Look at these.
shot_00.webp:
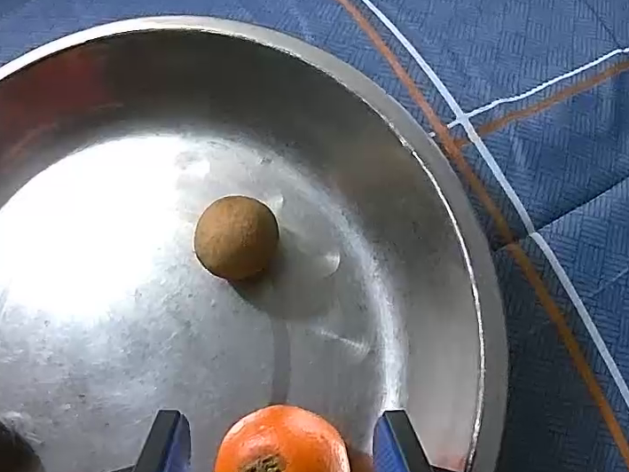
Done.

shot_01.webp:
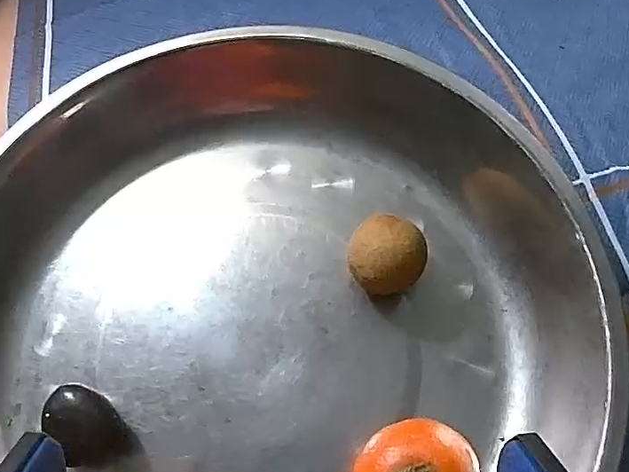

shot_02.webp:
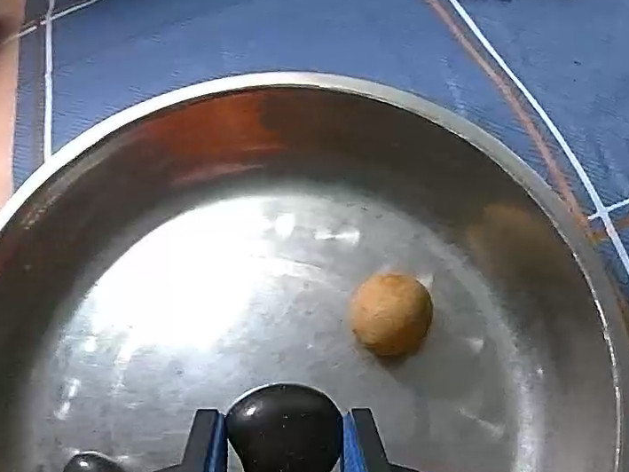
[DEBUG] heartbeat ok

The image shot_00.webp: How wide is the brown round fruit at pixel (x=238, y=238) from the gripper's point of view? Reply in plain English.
From the image, the width of the brown round fruit at pixel (x=238, y=238) is estimated at 0.026 meters.

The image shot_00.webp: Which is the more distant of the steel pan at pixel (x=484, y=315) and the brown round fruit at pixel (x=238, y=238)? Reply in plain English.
Between the steel pan at pixel (x=484, y=315) and the brown round fruit at pixel (x=238, y=238), the more distant from the lens is the brown round fruit.

